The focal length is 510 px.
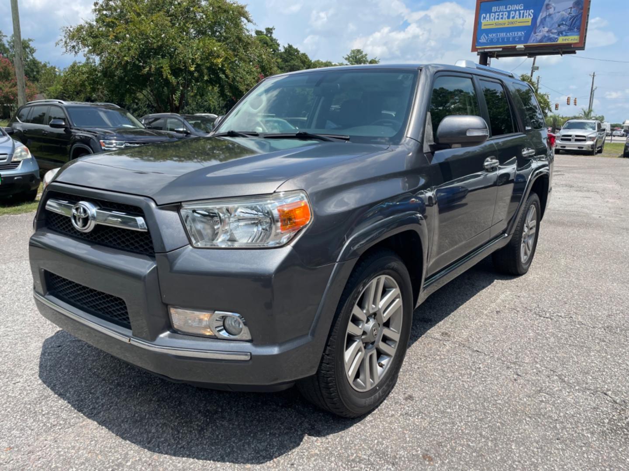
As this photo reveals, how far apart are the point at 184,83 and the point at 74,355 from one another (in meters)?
15.0

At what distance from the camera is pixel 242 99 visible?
13.7ft

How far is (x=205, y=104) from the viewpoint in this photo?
27562 mm

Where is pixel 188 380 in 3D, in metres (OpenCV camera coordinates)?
(-0.53, 0.61, 2.14)

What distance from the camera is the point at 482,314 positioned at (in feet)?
13.2

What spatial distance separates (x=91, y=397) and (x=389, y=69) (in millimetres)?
2753

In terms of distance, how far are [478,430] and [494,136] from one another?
2442 mm

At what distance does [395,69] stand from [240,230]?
6.44 feet

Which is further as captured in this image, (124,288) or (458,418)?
(458,418)

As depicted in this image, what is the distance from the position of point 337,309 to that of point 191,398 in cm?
107

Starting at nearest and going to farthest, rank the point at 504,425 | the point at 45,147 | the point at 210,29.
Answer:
1. the point at 504,425
2. the point at 45,147
3. the point at 210,29

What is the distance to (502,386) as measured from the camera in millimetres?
2947

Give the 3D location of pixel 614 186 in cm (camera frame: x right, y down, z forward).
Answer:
(737, -120, 1243)

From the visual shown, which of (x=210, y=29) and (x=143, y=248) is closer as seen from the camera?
(x=143, y=248)

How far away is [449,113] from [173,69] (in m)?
14.4

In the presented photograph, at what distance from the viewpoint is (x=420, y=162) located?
9.64ft

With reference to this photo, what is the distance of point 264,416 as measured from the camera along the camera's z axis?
8.61 ft

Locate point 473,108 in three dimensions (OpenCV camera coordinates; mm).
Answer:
(1215, -971, 3875)

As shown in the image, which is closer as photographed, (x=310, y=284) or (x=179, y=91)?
(x=310, y=284)

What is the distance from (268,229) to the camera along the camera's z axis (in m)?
2.06

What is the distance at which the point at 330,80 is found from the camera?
361 cm

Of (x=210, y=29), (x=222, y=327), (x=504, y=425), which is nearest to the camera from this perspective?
(x=222, y=327)

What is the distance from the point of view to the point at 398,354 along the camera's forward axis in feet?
9.26
